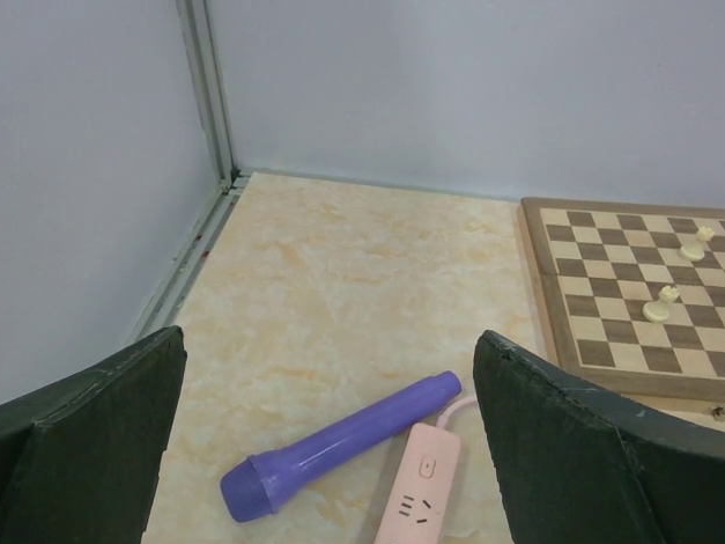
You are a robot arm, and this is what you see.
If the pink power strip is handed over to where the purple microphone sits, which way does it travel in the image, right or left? Left.
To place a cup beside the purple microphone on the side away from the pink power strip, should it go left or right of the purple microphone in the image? Left.
